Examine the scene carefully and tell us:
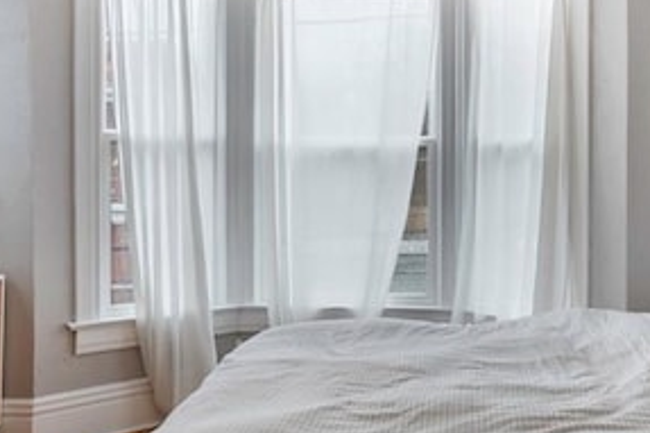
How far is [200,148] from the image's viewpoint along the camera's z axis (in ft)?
13.3

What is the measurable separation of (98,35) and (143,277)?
43.2 inches

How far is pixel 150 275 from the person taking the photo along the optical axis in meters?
3.89

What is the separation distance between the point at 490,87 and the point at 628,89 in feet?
2.53

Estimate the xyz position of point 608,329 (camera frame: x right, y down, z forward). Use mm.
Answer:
(915, 367, 2564)

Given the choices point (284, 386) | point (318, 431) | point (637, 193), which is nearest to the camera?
point (318, 431)

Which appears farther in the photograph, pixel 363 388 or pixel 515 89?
pixel 515 89

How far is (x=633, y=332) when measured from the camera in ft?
8.18

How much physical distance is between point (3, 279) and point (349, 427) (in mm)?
2278

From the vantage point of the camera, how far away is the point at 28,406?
3716 mm

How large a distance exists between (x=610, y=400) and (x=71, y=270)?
2560 mm

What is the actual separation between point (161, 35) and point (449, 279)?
182cm

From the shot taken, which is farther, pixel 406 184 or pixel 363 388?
pixel 406 184

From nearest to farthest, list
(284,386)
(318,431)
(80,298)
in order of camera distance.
(318,431)
(284,386)
(80,298)

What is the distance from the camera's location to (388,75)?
408 centimetres

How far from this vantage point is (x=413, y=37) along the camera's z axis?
13.3ft

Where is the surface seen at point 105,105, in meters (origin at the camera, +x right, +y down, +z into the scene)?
(-0.96, -0.50, 3.83)

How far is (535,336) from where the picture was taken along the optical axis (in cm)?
258

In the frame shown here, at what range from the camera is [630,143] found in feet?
10.6

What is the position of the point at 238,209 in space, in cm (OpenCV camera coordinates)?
(-41, -4, 423)

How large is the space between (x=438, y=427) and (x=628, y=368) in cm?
68

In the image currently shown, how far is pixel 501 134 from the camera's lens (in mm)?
3797

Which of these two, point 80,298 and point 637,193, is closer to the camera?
point 637,193
